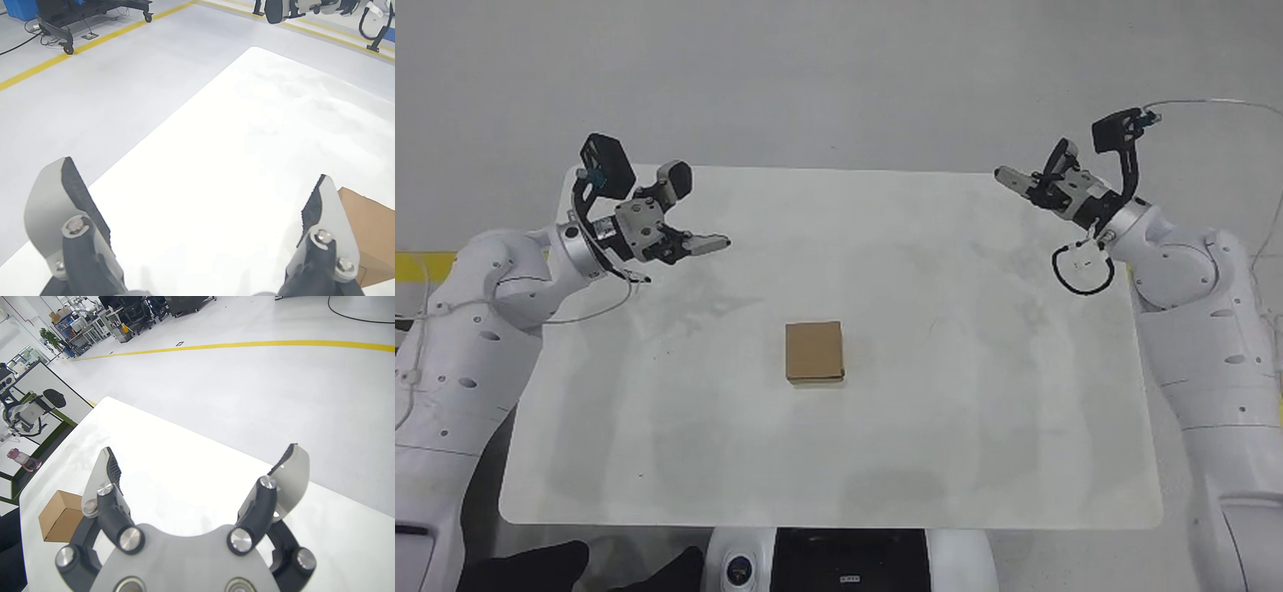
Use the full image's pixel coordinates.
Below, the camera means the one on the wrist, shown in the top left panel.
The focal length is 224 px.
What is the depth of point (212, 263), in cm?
27.9
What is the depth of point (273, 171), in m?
0.389
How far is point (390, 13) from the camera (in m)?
0.363
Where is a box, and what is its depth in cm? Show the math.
Location: (376, 236)
Edges: (369, 199), (387, 280)
Span in pixels = sqrt((387 - 369)^2 + (280 - 199)^2) = 83 px
True span: about 9.3 cm
Depth = focal length * true span / span in pixels = 224 * 9.3 / 83 = 25.1 cm
